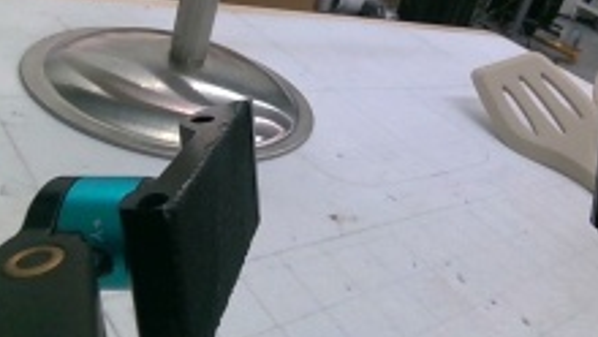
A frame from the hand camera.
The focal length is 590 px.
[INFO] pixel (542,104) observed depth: 426 millimeters
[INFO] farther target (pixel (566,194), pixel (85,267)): Pixel (566,194)
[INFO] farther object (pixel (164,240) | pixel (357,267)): Pixel (357,267)
